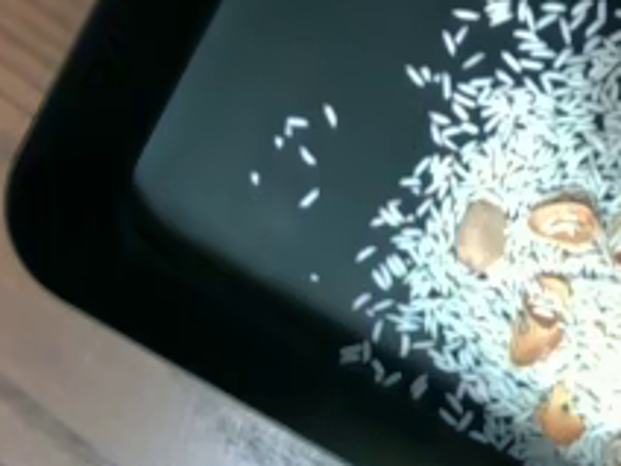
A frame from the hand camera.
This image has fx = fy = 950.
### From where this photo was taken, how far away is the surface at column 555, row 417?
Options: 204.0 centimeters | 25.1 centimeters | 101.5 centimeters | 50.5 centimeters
25.1 centimeters

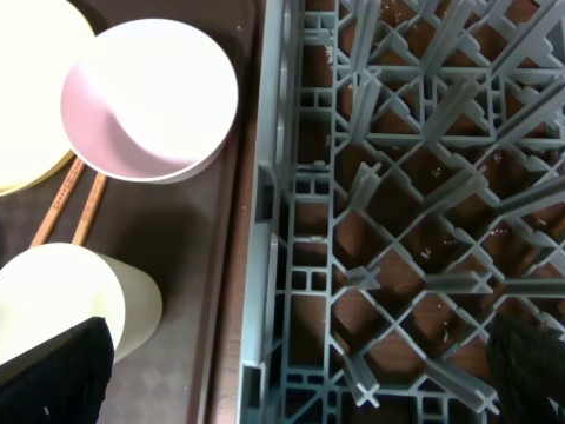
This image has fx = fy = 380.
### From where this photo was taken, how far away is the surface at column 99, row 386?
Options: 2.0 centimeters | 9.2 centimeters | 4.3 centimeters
9.2 centimeters

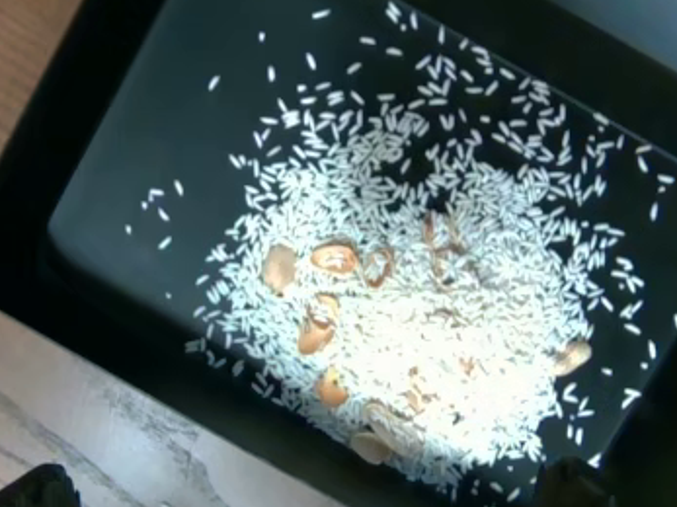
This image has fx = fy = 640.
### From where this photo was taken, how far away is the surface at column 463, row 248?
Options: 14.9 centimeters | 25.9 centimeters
25.9 centimeters

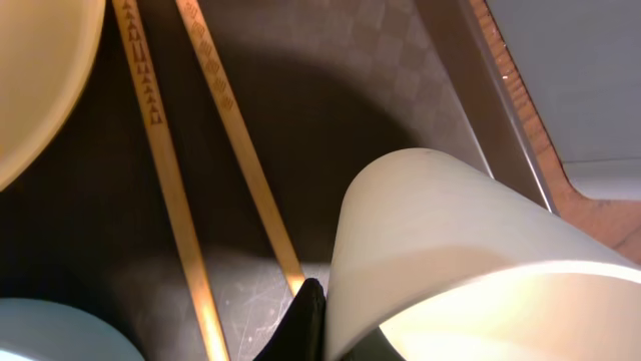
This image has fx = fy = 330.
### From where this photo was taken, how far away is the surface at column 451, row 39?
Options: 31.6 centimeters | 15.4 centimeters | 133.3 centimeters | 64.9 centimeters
15.4 centimeters

